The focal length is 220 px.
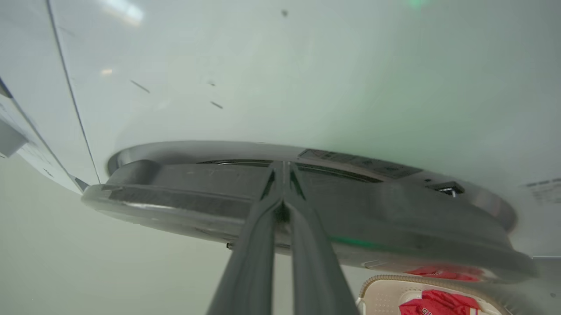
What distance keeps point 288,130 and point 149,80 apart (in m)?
0.064

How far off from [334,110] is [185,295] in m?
0.542

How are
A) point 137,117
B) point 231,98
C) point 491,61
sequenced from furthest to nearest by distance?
1. point 137,117
2. point 231,98
3. point 491,61

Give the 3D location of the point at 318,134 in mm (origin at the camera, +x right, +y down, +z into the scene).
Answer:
(20, -10, 106)

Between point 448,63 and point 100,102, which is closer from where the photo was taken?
point 448,63

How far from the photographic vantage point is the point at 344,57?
2.65 inches

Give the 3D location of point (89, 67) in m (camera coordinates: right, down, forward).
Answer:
(-0.080, -0.037, 0.089)

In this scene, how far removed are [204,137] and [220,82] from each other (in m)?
0.050

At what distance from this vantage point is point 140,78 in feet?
0.298

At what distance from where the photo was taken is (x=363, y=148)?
11.3 centimetres

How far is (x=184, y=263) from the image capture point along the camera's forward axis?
1.538 feet

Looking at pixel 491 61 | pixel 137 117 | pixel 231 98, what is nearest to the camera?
pixel 491 61

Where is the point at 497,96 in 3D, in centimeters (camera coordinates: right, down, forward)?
(7.7, -2.0, 7.2)

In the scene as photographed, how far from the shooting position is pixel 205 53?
0.241 feet

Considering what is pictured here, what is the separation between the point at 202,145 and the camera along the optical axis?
13.5cm

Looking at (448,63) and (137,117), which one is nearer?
(448,63)

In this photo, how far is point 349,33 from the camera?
0.061m

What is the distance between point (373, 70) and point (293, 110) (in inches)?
1.35

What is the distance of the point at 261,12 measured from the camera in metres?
0.059

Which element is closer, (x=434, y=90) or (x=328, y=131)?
(x=434, y=90)

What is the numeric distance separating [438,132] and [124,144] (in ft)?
0.626

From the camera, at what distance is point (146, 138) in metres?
0.139
